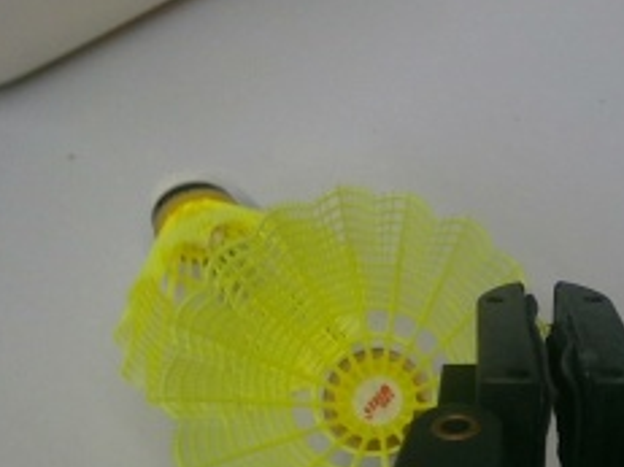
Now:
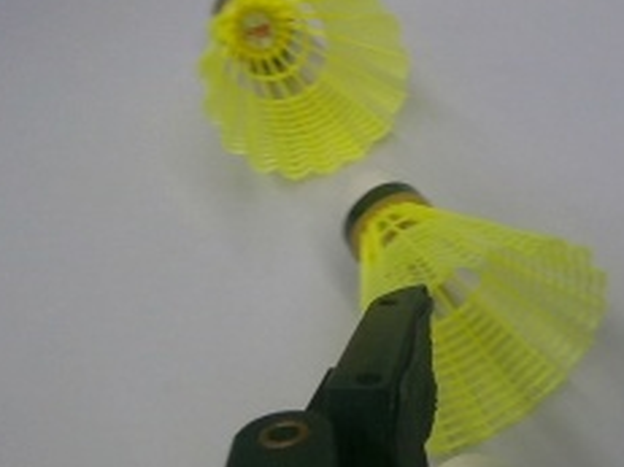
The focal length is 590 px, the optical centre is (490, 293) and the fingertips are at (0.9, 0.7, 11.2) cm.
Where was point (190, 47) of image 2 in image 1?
[131, 244]
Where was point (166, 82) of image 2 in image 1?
[104, 291]
